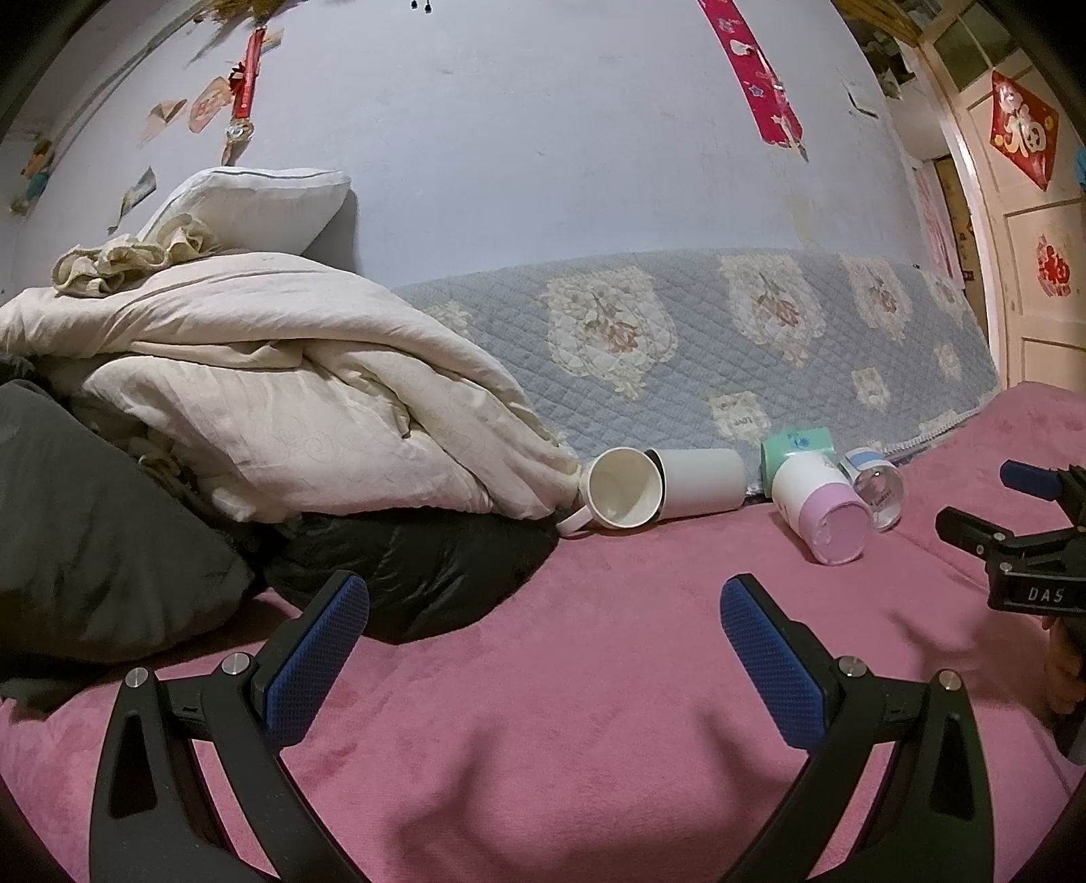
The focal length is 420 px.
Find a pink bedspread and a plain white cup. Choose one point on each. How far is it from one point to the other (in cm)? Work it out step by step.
Pink bedspread: pixel (590, 734), depth ≈ 16.9 cm
Plain white cup: pixel (620, 482), depth ≈ 42.6 cm
Offset in the image plane ≈ 12.1 cm
Depth offset = 42.6 - 16.9 = 25.7 cm
Total distance = sqrt(offset in the image plane^2 + depth offset^2) = sqrt(12.1^2 + 25.7^2) = 28.4 cm
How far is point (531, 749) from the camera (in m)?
0.163
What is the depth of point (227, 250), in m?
0.353
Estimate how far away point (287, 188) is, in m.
0.408
